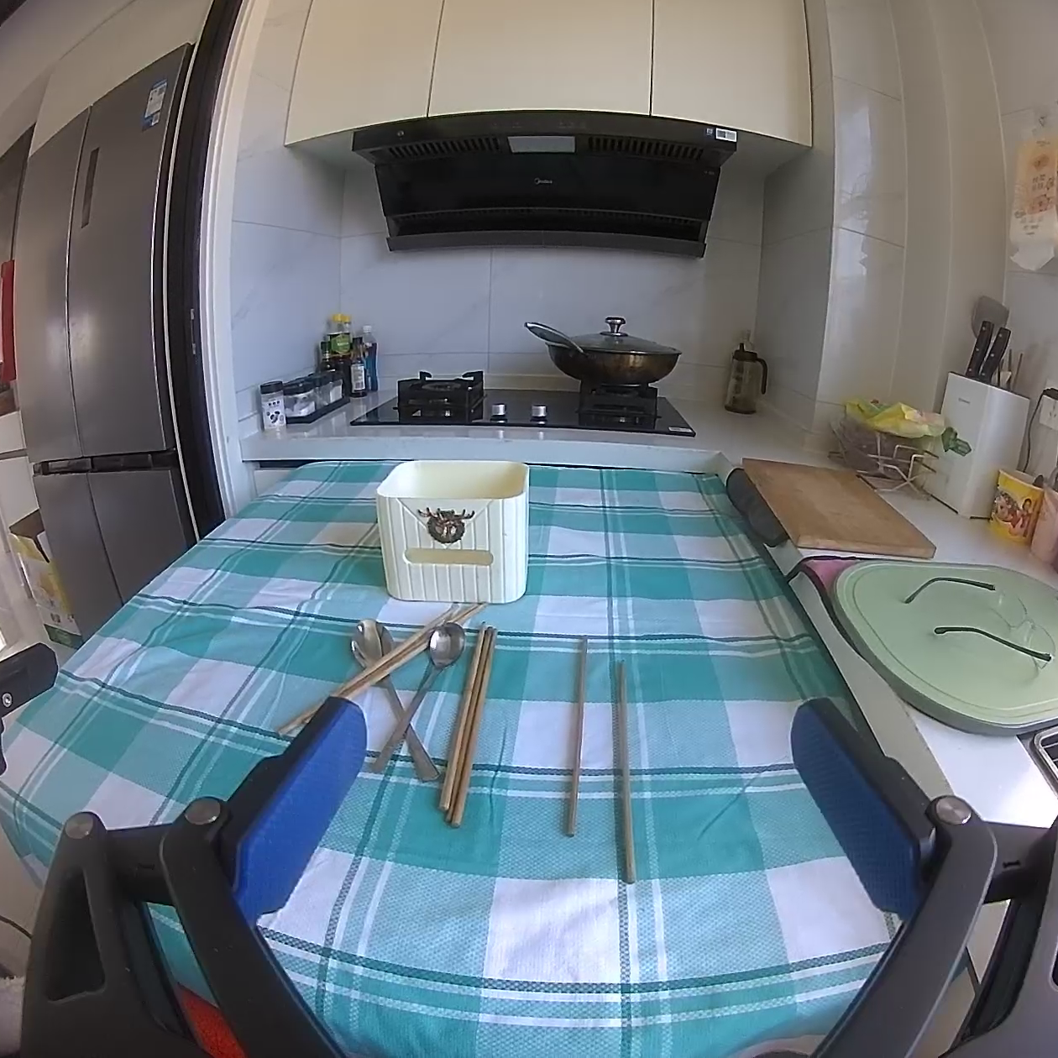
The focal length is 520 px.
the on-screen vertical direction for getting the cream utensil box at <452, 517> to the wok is up
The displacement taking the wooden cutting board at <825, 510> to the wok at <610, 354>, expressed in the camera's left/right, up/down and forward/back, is 27 cm left, 36 cm up and 39 cm forward.
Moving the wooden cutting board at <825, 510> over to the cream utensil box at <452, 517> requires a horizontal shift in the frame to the left.
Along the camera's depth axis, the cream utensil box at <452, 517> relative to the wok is closer.
